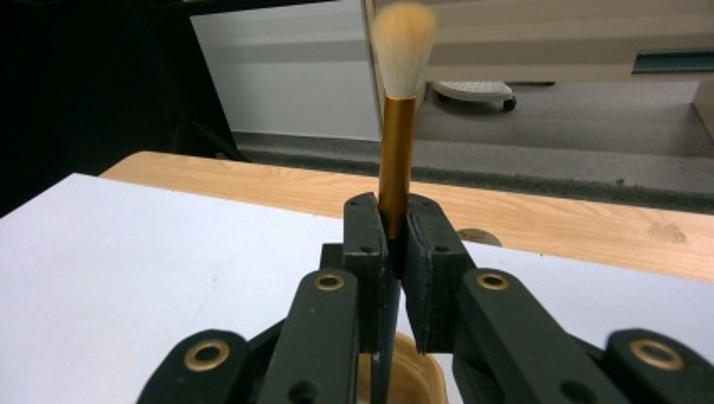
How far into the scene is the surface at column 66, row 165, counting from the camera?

116.3 cm

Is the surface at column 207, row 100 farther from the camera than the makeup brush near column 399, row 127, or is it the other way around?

the surface at column 207, row 100

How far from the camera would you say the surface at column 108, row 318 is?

29.6 cm

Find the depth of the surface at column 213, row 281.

31.1 cm

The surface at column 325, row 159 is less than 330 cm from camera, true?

yes

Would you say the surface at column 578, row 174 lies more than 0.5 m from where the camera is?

yes

